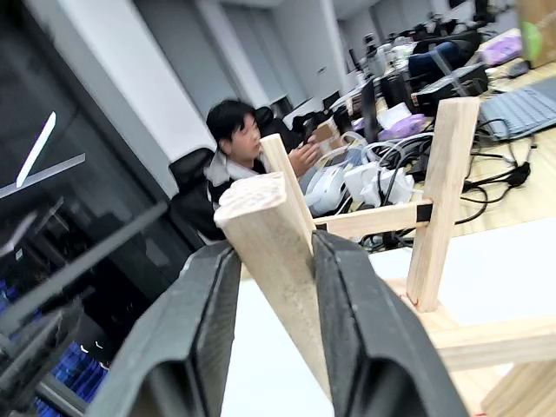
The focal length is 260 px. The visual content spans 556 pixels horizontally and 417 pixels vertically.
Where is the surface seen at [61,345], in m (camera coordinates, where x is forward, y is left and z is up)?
(0.205, 0.169, -0.095)

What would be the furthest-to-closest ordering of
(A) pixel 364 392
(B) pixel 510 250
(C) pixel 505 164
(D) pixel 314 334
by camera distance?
(C) pixel 505 164
(B) pixel 510 250
(D) pixel 314 334
(A) pixel 364 392

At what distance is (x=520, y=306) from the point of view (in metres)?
0.263

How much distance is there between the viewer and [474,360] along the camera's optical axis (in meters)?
0.148

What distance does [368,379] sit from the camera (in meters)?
0.056

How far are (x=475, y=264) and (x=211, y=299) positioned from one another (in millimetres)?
379

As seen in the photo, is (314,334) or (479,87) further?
(479,87)

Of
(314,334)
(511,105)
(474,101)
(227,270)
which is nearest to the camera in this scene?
(227,270)

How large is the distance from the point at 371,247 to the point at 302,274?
0.408 m

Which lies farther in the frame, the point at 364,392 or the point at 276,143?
the point at 276,143

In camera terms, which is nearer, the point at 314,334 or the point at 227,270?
the point at 227,270

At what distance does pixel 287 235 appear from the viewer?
0.307ft

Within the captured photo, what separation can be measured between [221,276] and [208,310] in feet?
0.041

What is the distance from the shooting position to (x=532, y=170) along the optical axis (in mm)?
423

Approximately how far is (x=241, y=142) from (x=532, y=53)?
3.486 ft

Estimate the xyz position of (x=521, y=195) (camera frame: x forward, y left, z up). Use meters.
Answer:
(0.393, -0.365, 0.042)

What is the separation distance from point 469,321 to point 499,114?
58.0 cm

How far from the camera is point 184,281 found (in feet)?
0.227

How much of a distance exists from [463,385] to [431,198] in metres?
0.173

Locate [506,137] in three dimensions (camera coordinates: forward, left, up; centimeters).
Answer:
(53.0, -46.2, 17.4)

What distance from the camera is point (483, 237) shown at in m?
0.359

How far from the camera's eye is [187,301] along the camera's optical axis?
63 mm

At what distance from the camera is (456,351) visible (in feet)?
0.486
